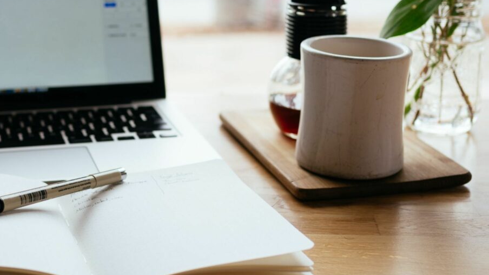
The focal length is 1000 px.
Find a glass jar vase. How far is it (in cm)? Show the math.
Location: (446, 70)
Endpoints: (434, 132), (460, 0)
Apparent size = √((460 - 434)² + (132 - 0)²) = 135 px
True size ≈ 11.8 cm
Depth = focal length · true size / apparent size = 1000 · 11.8 / 135 = 87.4 cm
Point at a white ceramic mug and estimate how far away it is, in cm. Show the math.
Location: (352, 106)
Endpoints: (349, 178), (355, 36)
Apparent size = √((355 - 349)² + (178 - 36)²) = 142 px
True size ≈ 10.8 cm
Depth = focal length · true size / apparent size = 1000 · 10.8 / 142 = 76.1 cm
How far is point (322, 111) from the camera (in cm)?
76.4
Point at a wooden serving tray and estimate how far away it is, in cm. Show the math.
Location: (325, 188)
Endpoints: (224, 125), (469, 179)
Apparent size = √((469 - 224)² + (179 - 125)²) = 251 px
True size ≈ 20.1 cm
Depth = focal length · true size / apparent size = 1000 · 20.1 / 251 = 80.1 cm
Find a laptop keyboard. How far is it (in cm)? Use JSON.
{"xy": [11, 129], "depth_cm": 87.8}
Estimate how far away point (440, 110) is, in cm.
88.9
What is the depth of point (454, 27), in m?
0.856
